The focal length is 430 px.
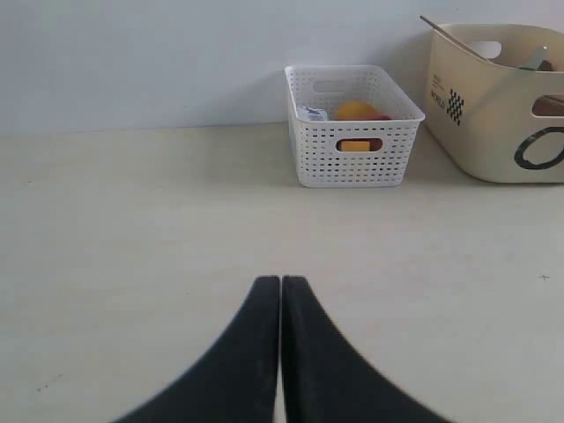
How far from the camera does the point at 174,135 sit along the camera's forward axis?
64.6 cm

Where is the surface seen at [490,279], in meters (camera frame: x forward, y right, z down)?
(0.396, 0.190, 0.079)

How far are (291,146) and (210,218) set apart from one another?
0.650ft

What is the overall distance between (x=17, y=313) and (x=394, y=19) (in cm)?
58.9

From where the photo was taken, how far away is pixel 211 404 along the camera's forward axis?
0.06 metres

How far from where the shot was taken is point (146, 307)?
1.190 feet

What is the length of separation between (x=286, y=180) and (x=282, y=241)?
12.1 cm

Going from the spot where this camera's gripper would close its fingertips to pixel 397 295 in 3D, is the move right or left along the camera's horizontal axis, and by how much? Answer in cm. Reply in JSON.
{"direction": "right", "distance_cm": 10.0}

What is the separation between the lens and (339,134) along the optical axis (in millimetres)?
481

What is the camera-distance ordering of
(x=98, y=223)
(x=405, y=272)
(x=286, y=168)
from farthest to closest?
(x=286, y=168) > (x=98, y=223) > (x=405, y=272)

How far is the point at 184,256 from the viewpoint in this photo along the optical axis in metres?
0.42

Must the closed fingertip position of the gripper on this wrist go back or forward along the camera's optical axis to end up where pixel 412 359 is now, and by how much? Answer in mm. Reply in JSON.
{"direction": "forward", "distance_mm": 203}

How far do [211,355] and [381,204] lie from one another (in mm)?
439

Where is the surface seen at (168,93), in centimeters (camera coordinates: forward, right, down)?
(63.7, -16.3, -14.4)

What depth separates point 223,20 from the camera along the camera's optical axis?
595 mm

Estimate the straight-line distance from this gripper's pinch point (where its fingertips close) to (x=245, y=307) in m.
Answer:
0.03

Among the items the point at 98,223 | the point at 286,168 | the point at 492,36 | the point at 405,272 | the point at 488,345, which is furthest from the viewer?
the point at 492,36

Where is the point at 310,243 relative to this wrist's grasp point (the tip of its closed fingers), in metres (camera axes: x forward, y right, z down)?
(0.316, 0.029, 0.020)

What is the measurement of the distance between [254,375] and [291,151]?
54.7 cm

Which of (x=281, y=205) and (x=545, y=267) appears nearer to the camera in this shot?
(x=545, y=267)

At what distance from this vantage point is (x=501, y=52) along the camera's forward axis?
0.68 metres

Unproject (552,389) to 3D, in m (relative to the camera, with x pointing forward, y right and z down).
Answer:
(0.303, 0.189, 0.137)

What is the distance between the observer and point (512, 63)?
2.242 feet

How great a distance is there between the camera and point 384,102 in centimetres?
61.2

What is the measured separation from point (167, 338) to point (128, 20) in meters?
0.43

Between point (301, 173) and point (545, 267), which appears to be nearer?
point (545, 267)

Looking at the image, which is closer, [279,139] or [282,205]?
[282,205]
